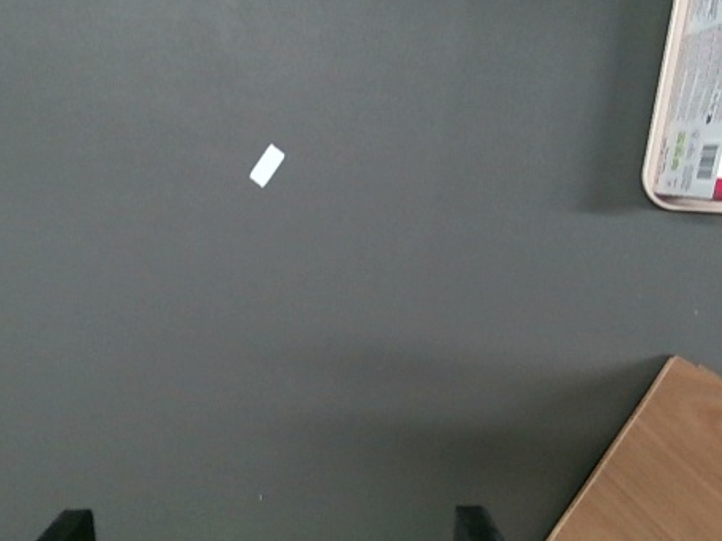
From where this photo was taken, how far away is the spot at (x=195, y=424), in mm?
Roughly 633 millimetres
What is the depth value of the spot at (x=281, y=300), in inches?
Roughly 24.2 inches
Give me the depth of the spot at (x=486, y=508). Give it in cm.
Roughly 66.4 centimetres
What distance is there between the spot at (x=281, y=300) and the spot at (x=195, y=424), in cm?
Roughly 16.4 centimetres
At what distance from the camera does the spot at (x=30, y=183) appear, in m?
Roughly 0.584 metres
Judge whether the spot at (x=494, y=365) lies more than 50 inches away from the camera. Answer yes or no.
No
